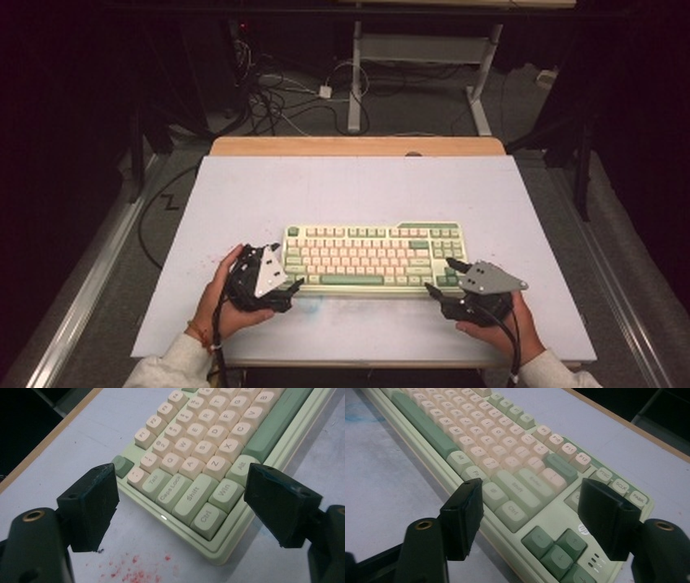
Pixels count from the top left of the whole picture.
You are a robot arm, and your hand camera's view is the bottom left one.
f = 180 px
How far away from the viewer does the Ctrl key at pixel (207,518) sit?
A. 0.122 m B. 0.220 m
A
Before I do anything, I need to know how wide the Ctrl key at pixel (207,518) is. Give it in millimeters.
16 mm
